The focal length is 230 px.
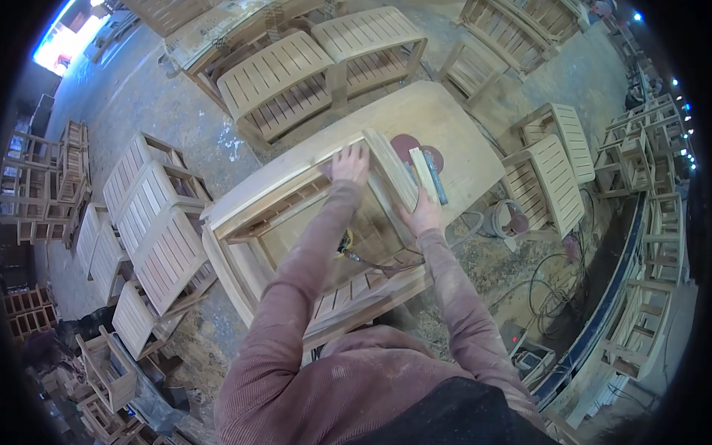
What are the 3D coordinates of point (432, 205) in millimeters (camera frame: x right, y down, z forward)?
(161, -36, 473)

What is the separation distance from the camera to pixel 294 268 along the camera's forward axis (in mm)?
336

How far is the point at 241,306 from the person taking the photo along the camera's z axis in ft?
1.56

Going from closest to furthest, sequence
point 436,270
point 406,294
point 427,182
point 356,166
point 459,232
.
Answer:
point 436,270 < point 356,166 < point 406,294 < point 427,182 < point 459,232

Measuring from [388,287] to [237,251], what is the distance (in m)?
0.58

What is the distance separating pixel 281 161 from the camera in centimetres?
82.4

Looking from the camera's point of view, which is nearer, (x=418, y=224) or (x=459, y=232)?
(x=418, y=224)

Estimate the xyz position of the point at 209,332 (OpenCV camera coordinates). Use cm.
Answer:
(-99.6, 75.4, 123.4)

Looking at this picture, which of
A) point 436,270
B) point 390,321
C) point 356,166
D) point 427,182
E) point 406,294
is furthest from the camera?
point 427,182

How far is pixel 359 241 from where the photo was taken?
793 millimetres

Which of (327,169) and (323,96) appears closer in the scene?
(327,169)

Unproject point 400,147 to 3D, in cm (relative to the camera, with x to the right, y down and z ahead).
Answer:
(15.7, -26.6, 78.8)

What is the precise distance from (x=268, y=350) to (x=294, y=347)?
0.115ft

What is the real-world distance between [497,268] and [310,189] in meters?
1.23

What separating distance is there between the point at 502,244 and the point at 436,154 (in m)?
0.88

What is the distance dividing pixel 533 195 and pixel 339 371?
1.50 metres

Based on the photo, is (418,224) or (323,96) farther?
(323,96)

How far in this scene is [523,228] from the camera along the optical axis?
3.526 ft

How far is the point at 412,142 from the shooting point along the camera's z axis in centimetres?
80.2

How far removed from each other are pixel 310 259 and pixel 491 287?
134.3 cm

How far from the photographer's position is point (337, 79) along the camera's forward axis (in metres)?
0.96

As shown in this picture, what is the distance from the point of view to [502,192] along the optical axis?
1.20 meters

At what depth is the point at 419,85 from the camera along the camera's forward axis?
0.82m
